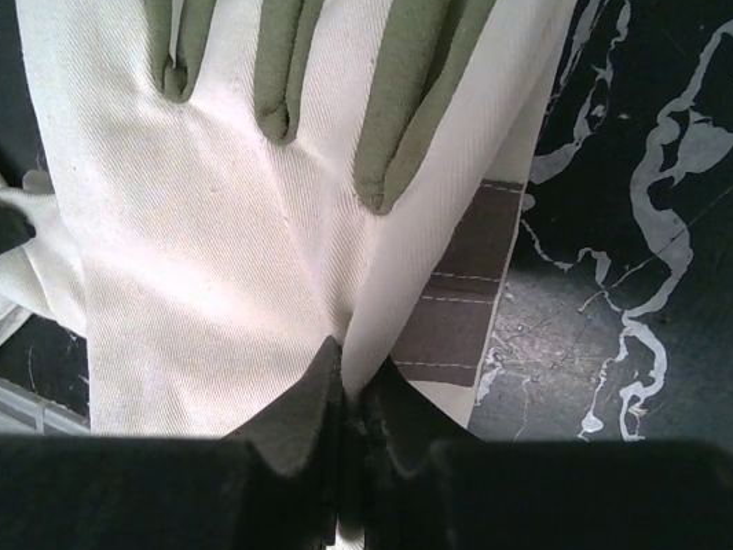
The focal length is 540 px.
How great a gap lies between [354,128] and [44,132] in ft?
0.276

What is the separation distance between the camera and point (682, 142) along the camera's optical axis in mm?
154

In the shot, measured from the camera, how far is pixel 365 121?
0.405 ft

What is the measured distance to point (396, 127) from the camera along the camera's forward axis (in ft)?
0.391

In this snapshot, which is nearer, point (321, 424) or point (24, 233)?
point (321, 424)

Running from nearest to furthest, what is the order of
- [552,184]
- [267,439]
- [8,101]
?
[267,439]
[552,184]
[8,101]

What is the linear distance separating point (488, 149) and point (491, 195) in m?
0.051

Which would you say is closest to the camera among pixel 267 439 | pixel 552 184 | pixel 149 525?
pixel 149 525

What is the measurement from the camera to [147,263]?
6.03 inches

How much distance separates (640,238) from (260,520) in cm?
16.3

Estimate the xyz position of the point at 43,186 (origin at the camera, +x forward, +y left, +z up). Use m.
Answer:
(0.182, 0.110, 0.030)

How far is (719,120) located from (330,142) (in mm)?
110

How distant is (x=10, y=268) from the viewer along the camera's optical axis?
186mm

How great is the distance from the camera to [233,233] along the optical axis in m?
0.146

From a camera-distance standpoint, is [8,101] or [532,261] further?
[8,101]

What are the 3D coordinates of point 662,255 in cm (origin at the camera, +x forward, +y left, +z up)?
(16.6, -9.1, 0.6)

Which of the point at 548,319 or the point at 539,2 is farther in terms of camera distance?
the point at 548,319

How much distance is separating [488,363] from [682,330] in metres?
0.063

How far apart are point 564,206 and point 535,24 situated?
0.076 metres

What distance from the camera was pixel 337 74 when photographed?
124mm

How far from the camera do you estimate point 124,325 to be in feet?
0.524

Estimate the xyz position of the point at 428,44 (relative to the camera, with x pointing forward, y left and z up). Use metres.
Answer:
(0.113, -0.013, 0.048)

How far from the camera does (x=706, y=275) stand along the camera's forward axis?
0.536 ft
